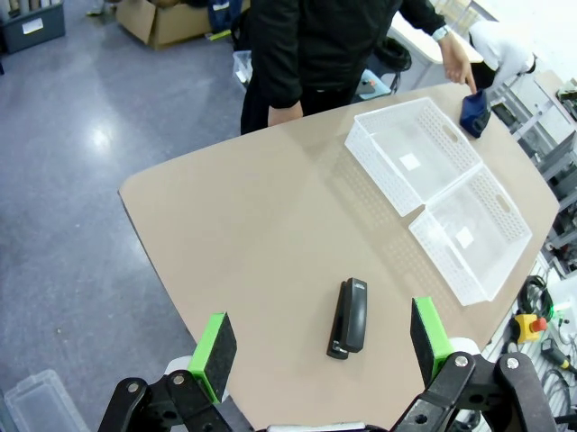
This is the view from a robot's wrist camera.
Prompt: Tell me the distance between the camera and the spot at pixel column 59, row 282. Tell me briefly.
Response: Roughly 110.7 centimetres from the viewpoint.

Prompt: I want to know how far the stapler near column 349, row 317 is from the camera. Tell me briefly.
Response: 43.5 centimetres, roughly.

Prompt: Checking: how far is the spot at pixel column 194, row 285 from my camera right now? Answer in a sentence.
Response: It's about 43.9 centimetres away.

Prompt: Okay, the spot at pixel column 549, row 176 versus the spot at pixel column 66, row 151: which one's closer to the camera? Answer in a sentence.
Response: I'd say the spot at pixel column 66, row 151.

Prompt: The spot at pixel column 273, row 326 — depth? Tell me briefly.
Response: 44.6 centimetres from the camera.

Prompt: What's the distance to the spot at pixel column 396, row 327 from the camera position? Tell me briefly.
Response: Depth: 50.1 centimetres.

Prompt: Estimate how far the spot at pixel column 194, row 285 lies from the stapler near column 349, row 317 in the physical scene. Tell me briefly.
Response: Best guess: 22.0 centimetres.

